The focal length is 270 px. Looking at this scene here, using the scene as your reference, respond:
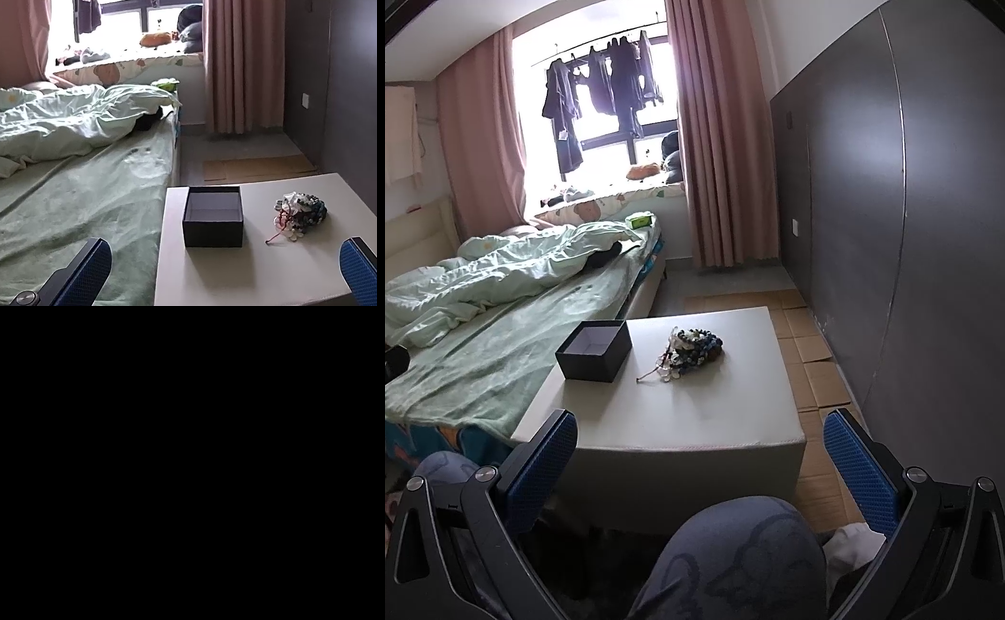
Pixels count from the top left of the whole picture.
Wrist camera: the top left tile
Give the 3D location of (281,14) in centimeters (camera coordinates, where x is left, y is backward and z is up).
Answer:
(-63.9, -169.7, 100.8)

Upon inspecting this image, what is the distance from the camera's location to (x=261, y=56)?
1.791 metres

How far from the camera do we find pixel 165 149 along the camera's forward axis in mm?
911

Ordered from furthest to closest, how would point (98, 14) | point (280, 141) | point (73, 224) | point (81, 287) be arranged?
point (98, 14)
point (280, 141)
point (73, 224)
point (81, 287)

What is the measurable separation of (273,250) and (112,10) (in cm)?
291.0

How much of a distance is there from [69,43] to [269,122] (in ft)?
7.405

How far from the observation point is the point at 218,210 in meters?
0.466

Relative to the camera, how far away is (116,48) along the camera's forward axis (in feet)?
8.043

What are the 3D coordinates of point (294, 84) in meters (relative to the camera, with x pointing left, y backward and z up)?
(-0.728, -1.756, 0.489)

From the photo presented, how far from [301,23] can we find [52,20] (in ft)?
6.016

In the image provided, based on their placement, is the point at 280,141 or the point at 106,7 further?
the point at 106,7

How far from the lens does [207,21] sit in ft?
5.535

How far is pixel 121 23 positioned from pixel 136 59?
1061 millimetres

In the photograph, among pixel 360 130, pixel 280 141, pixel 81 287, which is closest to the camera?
pixel 81 287

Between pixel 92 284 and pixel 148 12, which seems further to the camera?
pixel 148 12

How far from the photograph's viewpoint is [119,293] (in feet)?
1.220

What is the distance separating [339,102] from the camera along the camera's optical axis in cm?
116.1

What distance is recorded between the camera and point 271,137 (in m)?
2.006

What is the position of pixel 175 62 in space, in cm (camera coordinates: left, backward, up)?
(10.8, -192.3, 66.3)

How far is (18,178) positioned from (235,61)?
149.7 cm

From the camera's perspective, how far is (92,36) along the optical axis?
2.660 m

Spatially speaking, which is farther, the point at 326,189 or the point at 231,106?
the point at 231,106

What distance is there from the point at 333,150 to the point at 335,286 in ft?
3.615
